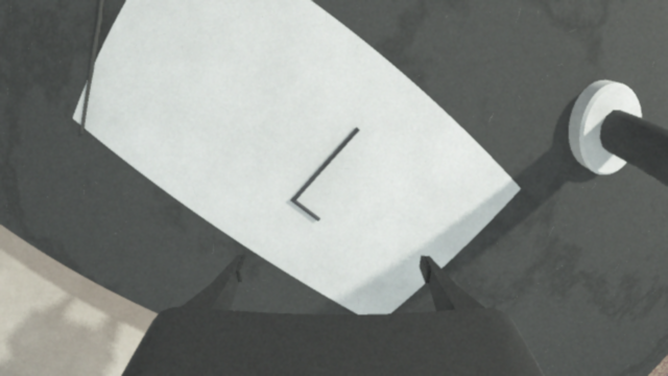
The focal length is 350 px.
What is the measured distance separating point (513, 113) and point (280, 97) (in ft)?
0.635

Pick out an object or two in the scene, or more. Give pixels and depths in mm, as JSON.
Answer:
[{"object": "hex key", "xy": [319, 171], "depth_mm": 279}]

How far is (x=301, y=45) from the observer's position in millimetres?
243

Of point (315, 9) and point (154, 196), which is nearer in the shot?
point (315, 9)

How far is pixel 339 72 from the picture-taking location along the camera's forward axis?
0.825 ft

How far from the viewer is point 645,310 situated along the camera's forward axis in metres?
0.378

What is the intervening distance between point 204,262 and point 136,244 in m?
0.077

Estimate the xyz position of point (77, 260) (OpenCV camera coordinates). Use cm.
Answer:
(-30.2, 8.6, 32.5)

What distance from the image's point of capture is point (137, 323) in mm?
586

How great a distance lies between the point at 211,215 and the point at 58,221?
201 millimetres

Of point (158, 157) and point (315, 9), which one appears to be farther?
point (158, 157)

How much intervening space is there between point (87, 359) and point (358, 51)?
65.1cm

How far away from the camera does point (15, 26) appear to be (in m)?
0.217

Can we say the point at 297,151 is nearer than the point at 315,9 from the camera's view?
No

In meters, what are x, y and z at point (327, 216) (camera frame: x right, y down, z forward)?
(-0.006, 0.025, 0.300)

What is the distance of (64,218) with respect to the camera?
0.303 meters

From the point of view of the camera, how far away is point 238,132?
0.883 ft

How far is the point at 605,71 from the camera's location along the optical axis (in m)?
0.243
